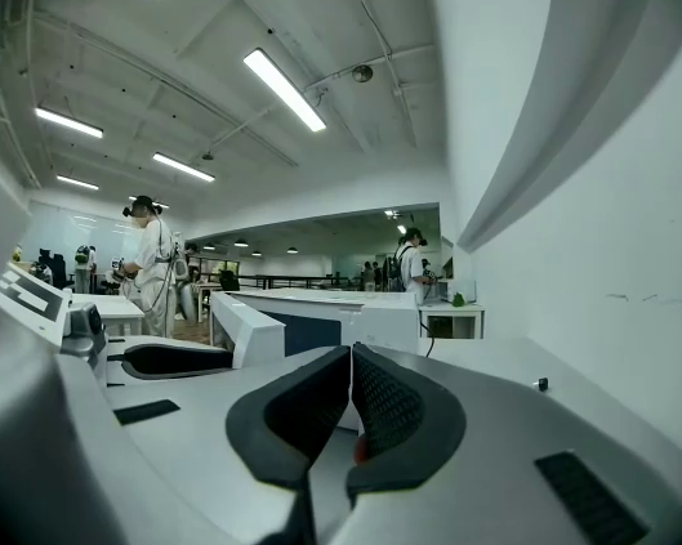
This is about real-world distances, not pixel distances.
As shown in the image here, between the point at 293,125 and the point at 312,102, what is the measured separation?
2.614ft

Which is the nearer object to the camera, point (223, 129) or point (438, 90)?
point (438, 90)

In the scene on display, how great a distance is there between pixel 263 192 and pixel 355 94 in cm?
301.2

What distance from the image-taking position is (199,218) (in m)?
5.578

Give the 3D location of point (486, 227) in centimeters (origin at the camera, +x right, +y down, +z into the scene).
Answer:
(120.0, -34.8, 132.9)

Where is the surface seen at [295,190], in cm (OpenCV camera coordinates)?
(-92.1, -162.7, 363.0)

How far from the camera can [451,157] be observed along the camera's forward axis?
5.644 ft

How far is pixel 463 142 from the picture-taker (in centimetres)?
107.6

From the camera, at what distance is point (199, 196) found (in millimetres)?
5599

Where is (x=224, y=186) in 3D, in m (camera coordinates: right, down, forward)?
(-3.413, -2.411, 4.894)

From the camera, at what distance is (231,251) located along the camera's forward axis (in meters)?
5.670

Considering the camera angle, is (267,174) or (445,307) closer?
(445,307)

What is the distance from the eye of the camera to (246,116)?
2291 millimetres

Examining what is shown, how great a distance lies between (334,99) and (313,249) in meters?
3.647

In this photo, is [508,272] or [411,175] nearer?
[508,272]

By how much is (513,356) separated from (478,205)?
0.876 meters

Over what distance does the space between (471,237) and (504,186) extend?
50.33 inches

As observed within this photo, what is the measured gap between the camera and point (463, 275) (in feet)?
7.629

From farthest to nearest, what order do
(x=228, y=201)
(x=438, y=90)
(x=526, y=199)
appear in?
(x=228, y=201)
(x=438, y=90)
(x=526, y=199)

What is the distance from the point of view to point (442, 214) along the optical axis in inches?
94.81

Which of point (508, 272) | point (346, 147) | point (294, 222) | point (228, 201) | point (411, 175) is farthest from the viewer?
point (228, 201)

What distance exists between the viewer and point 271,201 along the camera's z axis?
12.922 feet

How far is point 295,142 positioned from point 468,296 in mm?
3556
